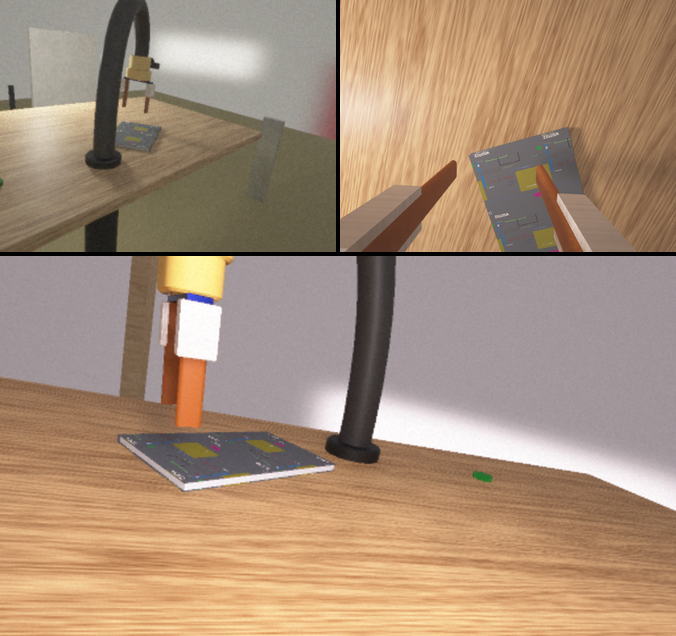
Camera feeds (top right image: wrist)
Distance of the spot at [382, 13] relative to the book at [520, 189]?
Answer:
Roughly 32.0 centimeters.
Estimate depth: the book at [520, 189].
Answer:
Roughly 21.5 centimeters.
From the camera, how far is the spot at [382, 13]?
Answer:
Roughly 19.5 centimeters.
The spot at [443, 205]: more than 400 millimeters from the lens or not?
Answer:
No.
